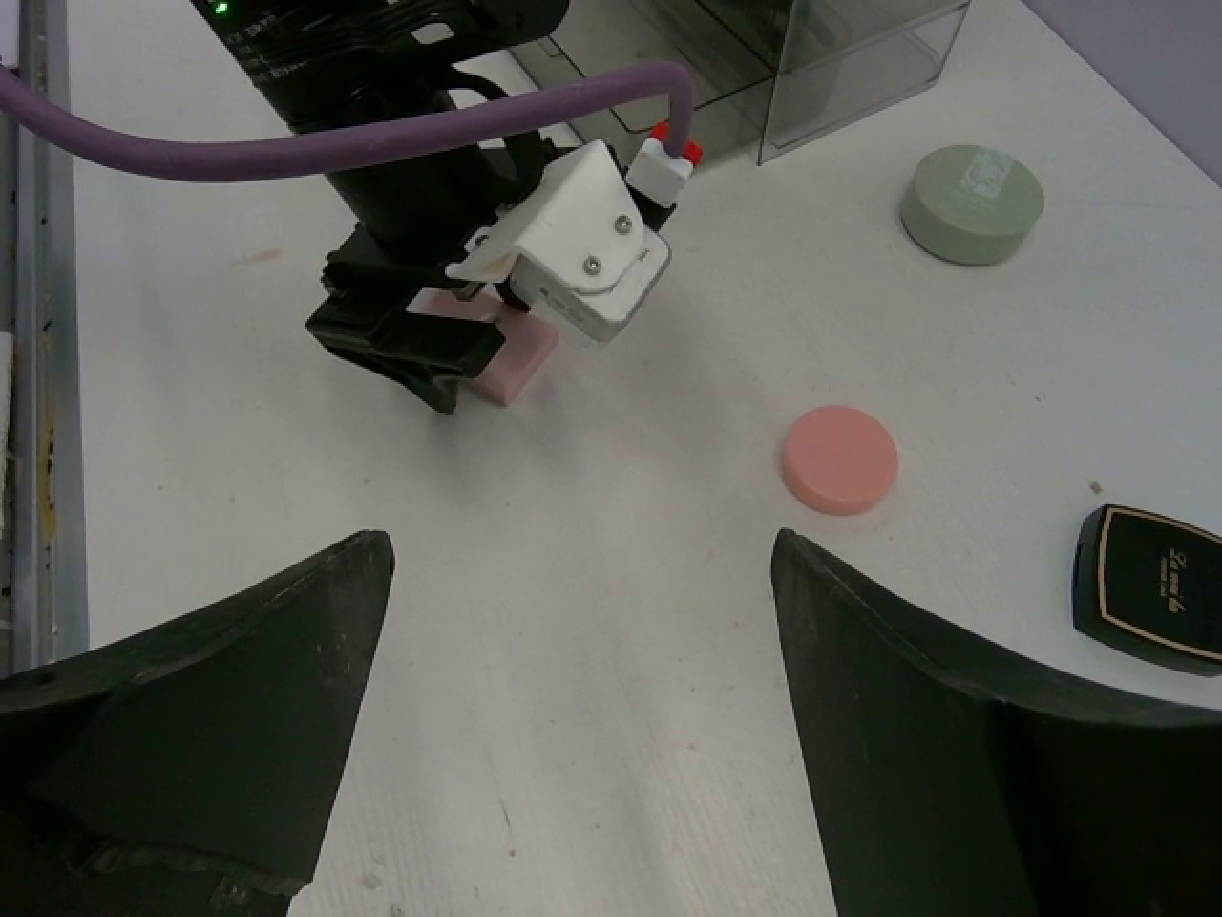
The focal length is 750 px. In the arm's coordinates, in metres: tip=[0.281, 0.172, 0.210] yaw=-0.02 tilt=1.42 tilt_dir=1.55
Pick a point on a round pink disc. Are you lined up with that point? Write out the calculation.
Round pink disc: at (842, 457)
Spot straight below the gripper: (576, 742)
Error right in the image ~ 0.125 m
Error up in the image ~ 0.131 m
Image right, in the arm's axes = (cos(yaw), sin(yaw)) = (cos(-0.02), sin(-0.02)) = (1.000, -0.020)
Image up, in the arm's axes = (-sin(yaw), cos(yaw)) = (0.020, 1.000)
Move = error right * image right + error up * image up = 0.125 * (1.000, -0.020) + 0.131 * (0.020, 1.000) = (0.128, 0.129) m
New position = tip + move = (0.281, 0.172) + (0.128, 0.129) = (0.409, 0.301) m
Length of the move = sqrt(0.128**2 + 0.129**2) = 0.182 m
Lined up (within 0.02 m)? 0.182 >= 0.02, so no
